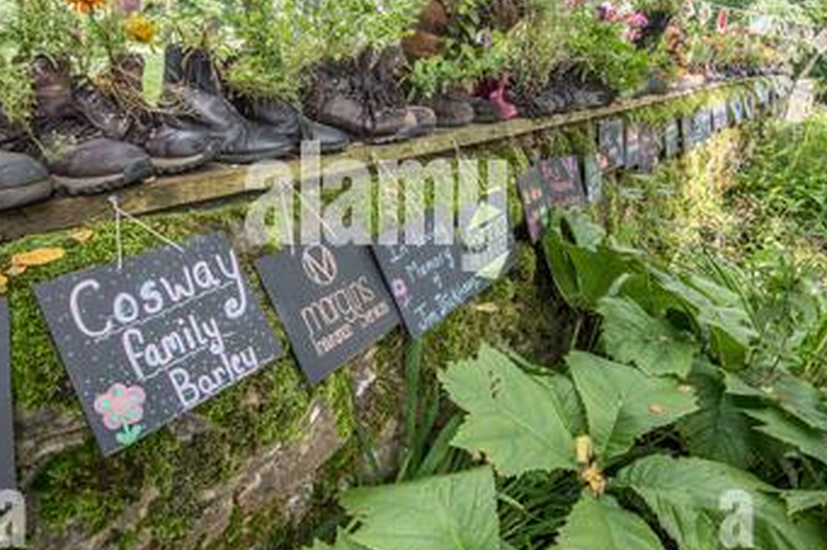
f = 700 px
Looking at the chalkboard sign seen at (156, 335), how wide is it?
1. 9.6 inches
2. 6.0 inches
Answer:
1
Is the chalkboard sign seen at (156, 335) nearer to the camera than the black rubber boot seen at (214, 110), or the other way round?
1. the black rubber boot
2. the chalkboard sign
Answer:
2
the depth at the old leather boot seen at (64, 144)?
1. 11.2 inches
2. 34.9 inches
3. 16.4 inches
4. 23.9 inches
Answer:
2
